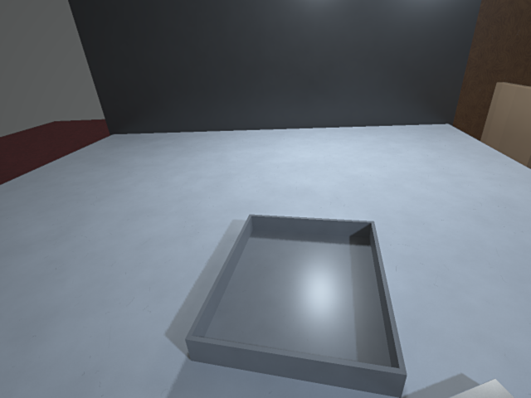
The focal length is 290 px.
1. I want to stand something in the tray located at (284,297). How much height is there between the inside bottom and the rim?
Roughly 2.2 cm
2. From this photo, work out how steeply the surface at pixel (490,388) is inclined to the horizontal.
Roughly 0 deg
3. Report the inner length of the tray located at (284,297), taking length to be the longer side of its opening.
Roughly 18.4 cm
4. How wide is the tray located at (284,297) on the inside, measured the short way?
Roughly 15.1 cm
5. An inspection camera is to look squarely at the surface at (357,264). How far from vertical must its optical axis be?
Roughly 0 deg
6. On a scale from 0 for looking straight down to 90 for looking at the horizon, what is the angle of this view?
Roughly 63 deg
